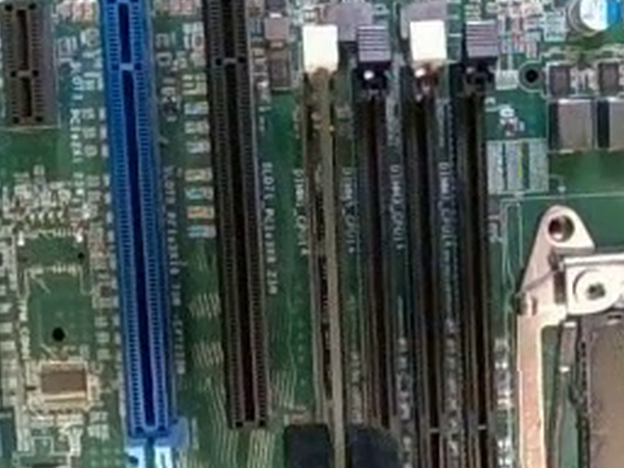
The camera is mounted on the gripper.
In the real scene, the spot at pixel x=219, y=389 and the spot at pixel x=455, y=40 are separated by 4 inches, point to point.
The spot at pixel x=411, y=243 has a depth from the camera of 8 inches.
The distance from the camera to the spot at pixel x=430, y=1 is 8 inches.
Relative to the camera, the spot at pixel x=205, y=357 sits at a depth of 8 inches.
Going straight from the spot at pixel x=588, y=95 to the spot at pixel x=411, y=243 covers 2 inches.
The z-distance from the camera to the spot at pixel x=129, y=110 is 8 inches.
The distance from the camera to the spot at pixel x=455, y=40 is 8 inches.
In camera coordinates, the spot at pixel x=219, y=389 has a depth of 8 inches.
